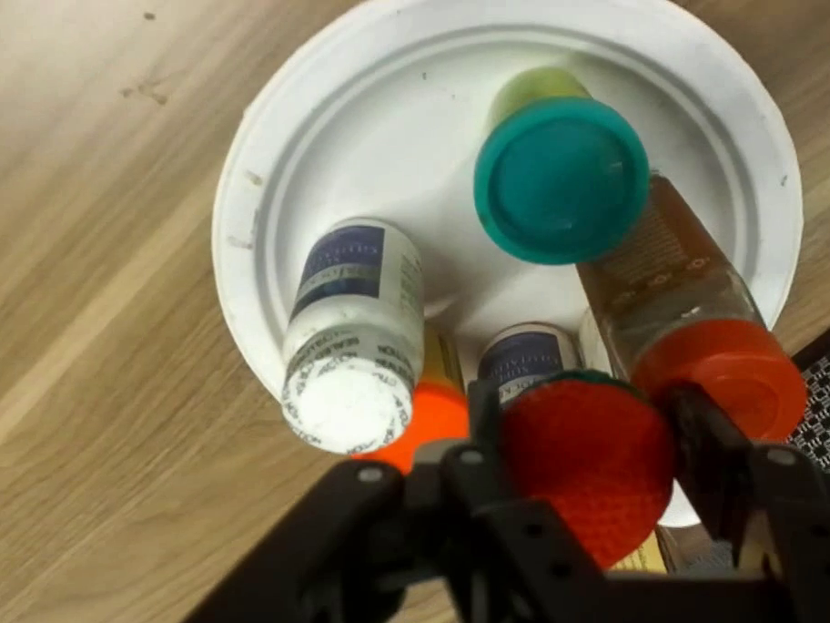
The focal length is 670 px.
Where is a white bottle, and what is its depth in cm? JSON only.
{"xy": [355, 353], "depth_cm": 19.1}
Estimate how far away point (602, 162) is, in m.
0.192
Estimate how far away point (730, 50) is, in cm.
20.7
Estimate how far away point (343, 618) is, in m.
0.104
